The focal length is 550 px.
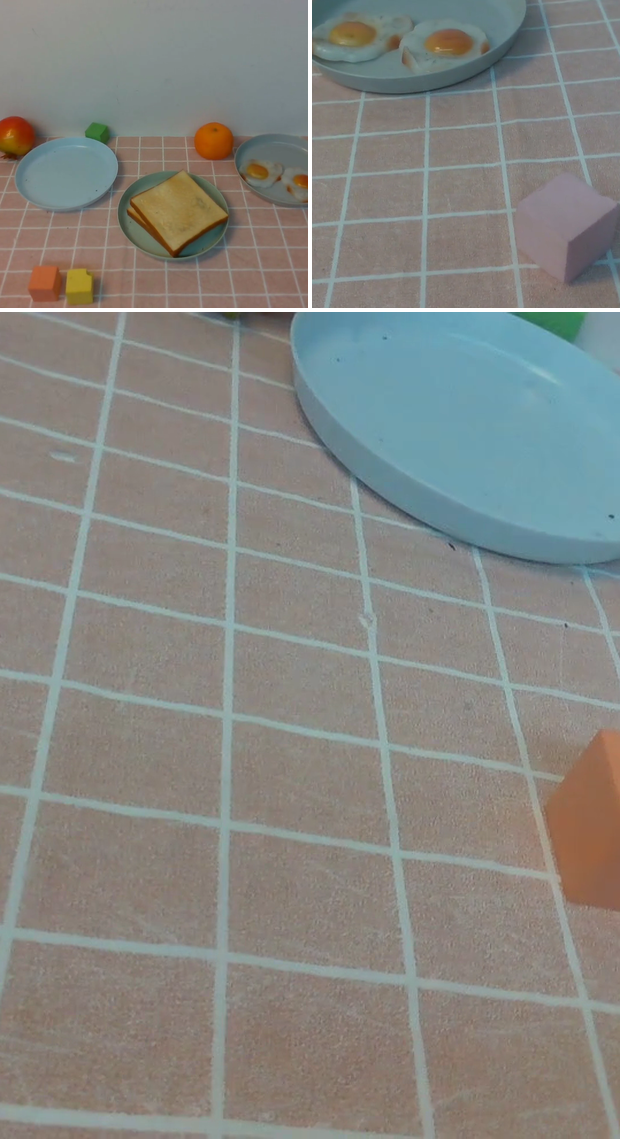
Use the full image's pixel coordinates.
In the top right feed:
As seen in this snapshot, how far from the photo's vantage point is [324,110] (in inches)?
17.82

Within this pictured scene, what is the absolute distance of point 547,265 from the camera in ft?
1.028

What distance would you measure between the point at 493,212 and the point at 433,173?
5.7 cm

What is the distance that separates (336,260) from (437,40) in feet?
0.757

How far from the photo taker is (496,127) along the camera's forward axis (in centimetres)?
42.2

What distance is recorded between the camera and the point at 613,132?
0.410 meters

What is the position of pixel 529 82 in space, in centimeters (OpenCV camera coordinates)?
(5.2, -5.9, 46.4)

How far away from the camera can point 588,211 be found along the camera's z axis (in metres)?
0.293

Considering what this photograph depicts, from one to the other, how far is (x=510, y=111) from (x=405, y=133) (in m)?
0.083

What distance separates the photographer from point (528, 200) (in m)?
0.299

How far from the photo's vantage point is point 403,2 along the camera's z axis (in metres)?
0.578

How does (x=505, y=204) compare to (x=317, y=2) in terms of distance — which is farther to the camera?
(x=317, y=2)

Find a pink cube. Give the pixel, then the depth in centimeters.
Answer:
[565,224], 28.6 centimeters

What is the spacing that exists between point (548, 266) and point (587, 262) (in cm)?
2.2

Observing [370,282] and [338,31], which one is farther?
[338,31]

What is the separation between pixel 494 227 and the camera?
348 millimetres

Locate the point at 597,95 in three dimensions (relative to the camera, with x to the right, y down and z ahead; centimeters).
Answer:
(10.3, -4.5, 44.4)
